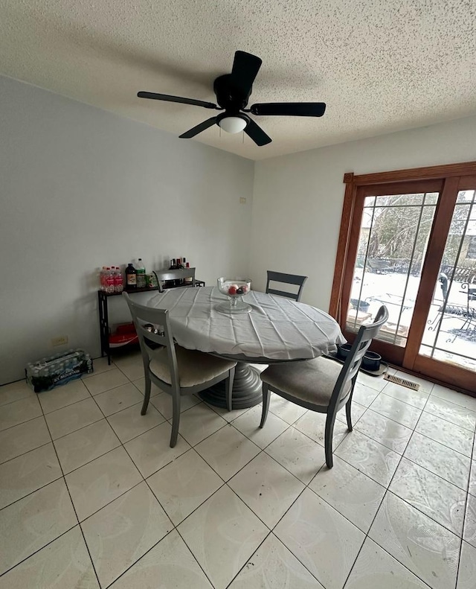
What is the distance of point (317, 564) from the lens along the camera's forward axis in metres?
1.04

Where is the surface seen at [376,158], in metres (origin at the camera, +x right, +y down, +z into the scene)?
(1.40, -1.37, 2.48)

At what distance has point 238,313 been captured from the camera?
1781 mm

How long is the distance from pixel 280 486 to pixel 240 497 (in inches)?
9.0

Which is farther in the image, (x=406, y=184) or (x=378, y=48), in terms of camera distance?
(x=406, y=184)

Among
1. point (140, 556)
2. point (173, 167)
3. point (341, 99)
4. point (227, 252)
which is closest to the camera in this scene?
point (140, 556)

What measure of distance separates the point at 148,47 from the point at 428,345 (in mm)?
3270

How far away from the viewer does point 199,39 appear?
1343 millimetres

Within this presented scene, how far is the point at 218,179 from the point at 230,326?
2.35m

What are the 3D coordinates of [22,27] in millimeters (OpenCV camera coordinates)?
(-1143, -1418, 1303)

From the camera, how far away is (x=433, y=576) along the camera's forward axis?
102 cm

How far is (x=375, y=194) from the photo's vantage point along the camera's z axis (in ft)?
8.52

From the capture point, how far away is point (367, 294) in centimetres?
280

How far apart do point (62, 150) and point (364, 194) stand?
2907mm

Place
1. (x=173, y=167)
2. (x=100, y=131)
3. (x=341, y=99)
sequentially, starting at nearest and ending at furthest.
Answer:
1. (x=341, y=99)
2. (x=100, y=131)
3. (x=173, y=167)

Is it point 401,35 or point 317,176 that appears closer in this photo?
point 401,35

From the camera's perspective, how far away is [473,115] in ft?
6.46

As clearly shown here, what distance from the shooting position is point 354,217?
275 cm

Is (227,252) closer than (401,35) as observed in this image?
No

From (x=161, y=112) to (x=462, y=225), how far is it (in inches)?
112

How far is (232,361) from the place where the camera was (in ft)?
5.61

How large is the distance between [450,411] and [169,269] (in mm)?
2975

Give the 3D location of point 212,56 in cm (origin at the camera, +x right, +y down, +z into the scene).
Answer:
(-15, -142, 147)
